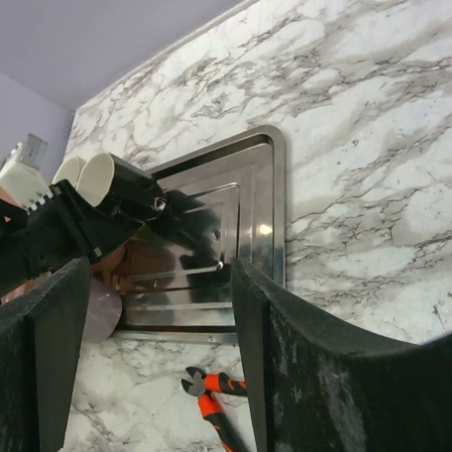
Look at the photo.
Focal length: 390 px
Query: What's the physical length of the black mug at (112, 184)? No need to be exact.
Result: Around 12 centimetres
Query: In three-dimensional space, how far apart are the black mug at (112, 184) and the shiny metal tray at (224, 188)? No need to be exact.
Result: Around 14 centimetres
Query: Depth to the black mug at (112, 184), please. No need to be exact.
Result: Around 48 centimetres
